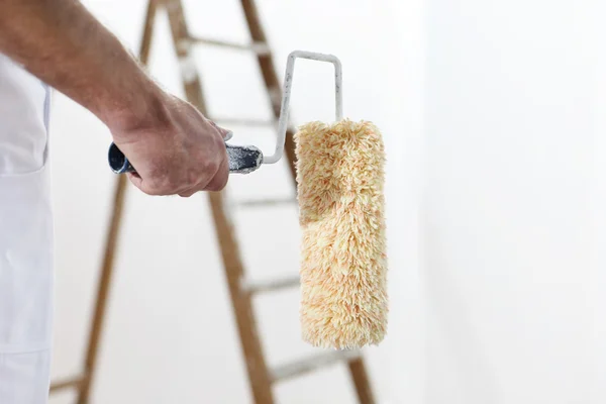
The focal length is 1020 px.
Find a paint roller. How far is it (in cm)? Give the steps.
Position in the image: (330, 218)
Edges: (288, 57), (363, 345)
Size in pixels = sqrt((363 - 288)^2 + (345 - 57)^2) = 298 px
Real size ≈ 29.9 cm
Distance from the camera = focal length * real size / size in pixels = 1020 * 29.9 / 298 = 102.3 cm
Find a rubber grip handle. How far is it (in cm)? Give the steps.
Position in the image: (234, 159)
Edges: (107, 159), (261, 159)
Size in pixels = 261 - 107 = 154 px
Real size ≈ 15.0 cm
Distance from the camera = focal length * real size / size in pixels = 1020 * 15.0 / 154 = 99.4 cm
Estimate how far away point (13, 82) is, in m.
1.04
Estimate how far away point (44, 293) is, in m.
1.09
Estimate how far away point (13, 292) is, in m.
1.06
